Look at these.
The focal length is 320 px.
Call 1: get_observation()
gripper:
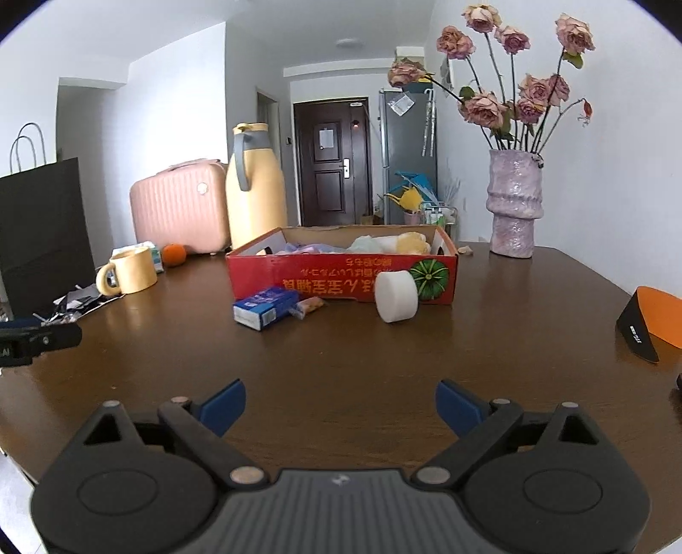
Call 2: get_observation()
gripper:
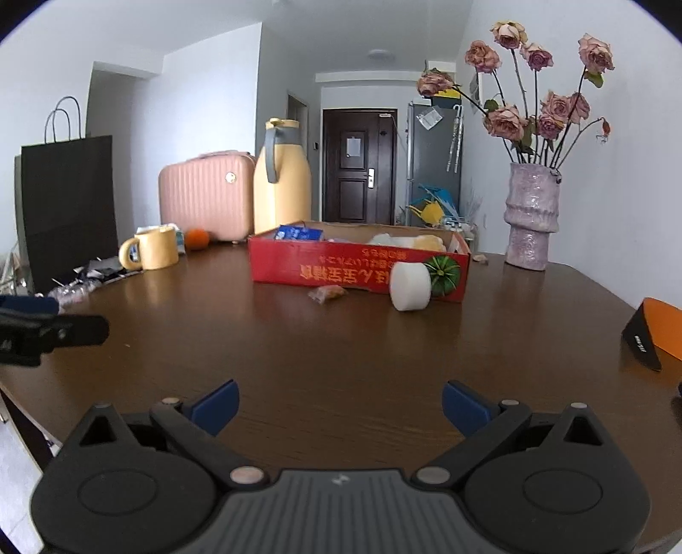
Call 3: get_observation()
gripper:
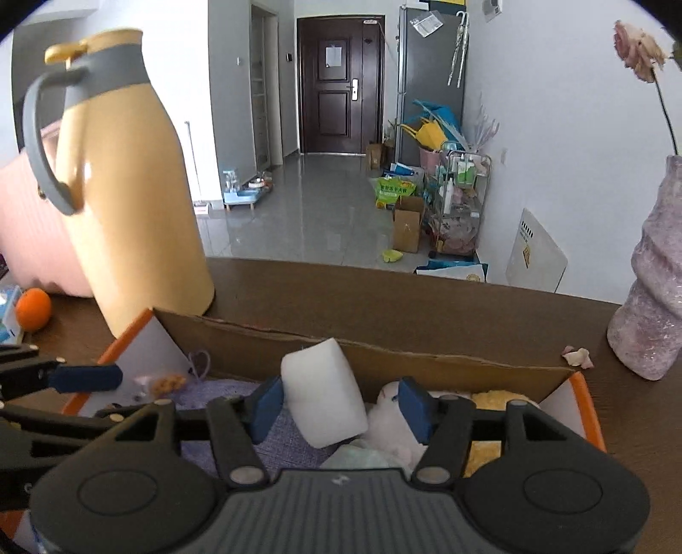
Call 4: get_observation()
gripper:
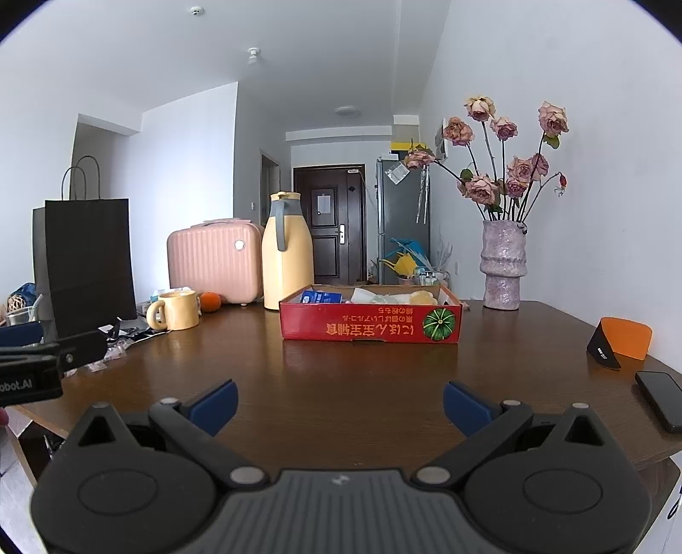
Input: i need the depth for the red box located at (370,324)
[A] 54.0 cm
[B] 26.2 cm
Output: [A]
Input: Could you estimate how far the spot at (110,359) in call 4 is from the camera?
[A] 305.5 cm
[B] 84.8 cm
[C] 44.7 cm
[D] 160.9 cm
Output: [C]
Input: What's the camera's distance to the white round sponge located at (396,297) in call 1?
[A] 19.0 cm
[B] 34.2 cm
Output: [B]
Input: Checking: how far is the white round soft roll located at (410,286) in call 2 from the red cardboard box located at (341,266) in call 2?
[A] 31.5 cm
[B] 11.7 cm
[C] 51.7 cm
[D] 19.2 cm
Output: [B]
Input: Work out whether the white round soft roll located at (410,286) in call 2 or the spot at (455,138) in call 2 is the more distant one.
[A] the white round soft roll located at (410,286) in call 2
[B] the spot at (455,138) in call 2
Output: [B]
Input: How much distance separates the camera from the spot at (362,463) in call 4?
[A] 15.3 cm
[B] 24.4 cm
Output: [B]
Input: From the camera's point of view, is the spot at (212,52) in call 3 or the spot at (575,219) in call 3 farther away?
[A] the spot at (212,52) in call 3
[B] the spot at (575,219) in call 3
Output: [A]
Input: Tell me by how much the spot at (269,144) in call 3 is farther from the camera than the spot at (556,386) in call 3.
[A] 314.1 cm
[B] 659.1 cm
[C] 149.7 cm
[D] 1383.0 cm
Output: [A]
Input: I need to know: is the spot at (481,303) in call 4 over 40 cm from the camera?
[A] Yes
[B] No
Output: [A]
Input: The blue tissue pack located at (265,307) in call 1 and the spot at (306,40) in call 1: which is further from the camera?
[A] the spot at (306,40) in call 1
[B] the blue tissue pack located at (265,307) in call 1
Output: [A]
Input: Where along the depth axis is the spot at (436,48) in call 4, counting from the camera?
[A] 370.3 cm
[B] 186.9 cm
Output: [B]
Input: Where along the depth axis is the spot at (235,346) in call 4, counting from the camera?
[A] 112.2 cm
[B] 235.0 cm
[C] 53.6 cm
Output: [C]
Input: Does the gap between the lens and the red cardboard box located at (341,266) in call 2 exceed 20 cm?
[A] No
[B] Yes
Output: [B]
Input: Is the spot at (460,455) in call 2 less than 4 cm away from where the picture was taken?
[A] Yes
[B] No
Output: [B]
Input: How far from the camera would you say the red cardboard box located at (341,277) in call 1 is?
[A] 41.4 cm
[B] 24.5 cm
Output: [A]
